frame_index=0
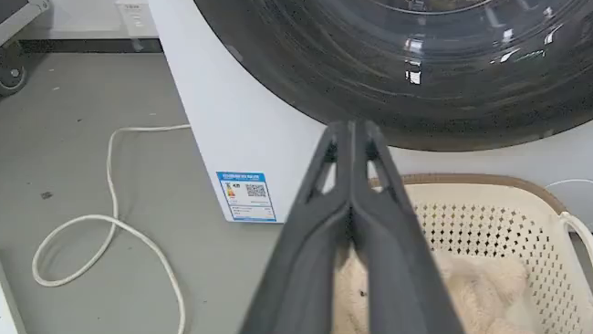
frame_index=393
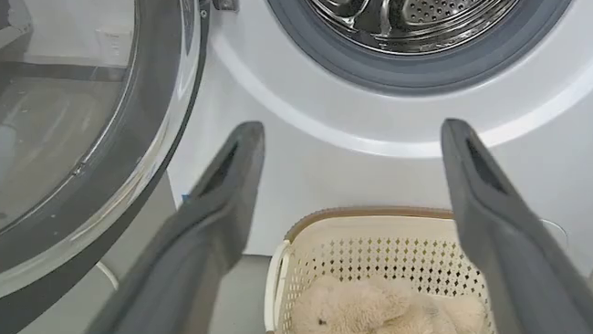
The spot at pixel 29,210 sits 14 inches from the camera.
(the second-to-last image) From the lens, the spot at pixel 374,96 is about 18 inches away.
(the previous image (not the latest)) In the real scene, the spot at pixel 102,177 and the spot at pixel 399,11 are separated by 26 inches, point to point.
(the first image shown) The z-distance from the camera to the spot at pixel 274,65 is 18 inches.
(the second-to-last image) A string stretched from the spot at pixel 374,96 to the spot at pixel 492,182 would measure 8 inches.
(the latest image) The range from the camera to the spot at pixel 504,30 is 18 inches.
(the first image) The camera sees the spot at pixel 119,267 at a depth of 29 inches.
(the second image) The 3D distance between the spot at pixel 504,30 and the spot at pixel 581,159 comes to 7 inches.
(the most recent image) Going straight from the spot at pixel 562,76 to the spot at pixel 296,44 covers 12 inches.
